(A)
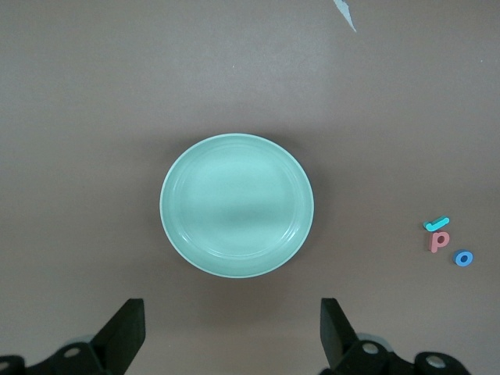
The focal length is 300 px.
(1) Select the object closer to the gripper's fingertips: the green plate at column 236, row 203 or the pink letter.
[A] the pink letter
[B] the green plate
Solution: B
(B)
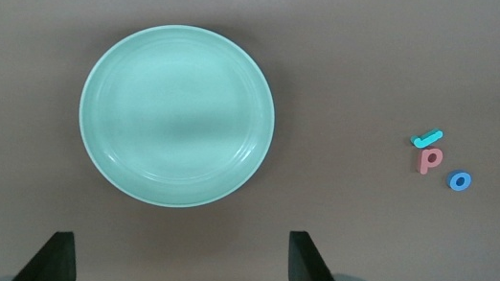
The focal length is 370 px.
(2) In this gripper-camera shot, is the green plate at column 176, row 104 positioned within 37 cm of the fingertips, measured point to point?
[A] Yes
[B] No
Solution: A
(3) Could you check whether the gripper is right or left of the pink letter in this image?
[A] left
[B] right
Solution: A
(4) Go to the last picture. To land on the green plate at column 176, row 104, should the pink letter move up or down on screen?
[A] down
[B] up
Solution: B
